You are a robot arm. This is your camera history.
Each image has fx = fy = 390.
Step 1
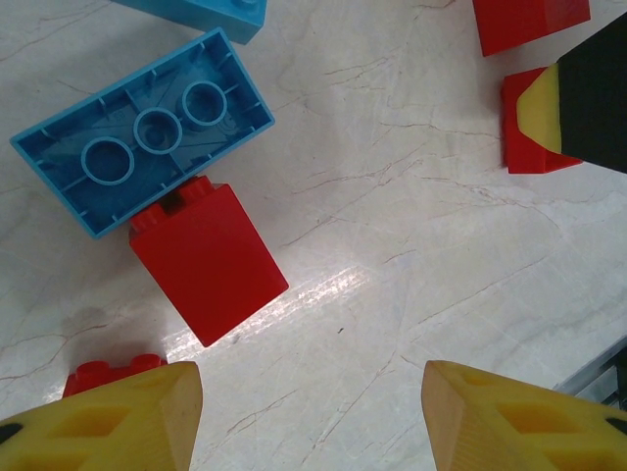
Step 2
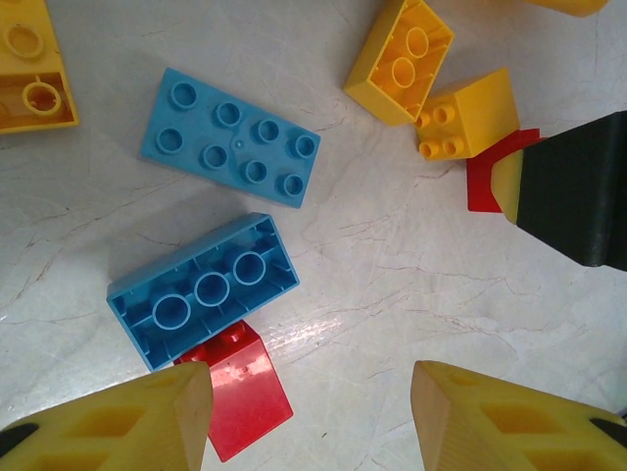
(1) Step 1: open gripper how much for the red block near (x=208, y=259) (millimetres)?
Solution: 31 millimeters
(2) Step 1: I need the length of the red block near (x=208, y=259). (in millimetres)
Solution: 44 millimeters
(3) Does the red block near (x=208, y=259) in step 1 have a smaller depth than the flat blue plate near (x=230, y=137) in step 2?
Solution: Yes
